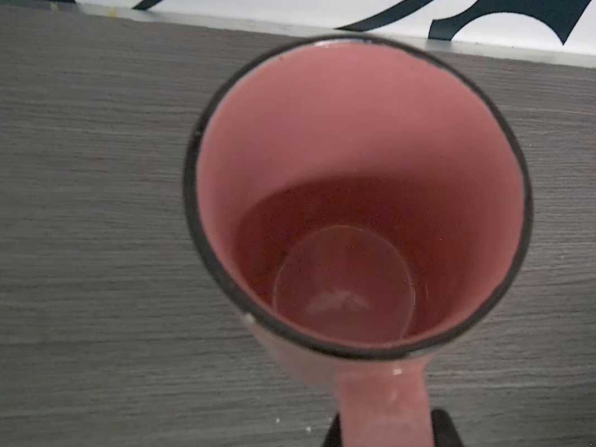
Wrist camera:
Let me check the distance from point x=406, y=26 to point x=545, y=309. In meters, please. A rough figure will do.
0.23 m
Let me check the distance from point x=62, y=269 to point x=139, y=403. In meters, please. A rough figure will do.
0.08 m
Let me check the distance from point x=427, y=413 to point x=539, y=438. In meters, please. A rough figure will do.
0.14 m
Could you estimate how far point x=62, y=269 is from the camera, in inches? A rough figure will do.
9 in
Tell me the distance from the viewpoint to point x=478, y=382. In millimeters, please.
179 mm
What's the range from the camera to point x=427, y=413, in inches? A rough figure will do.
3 in
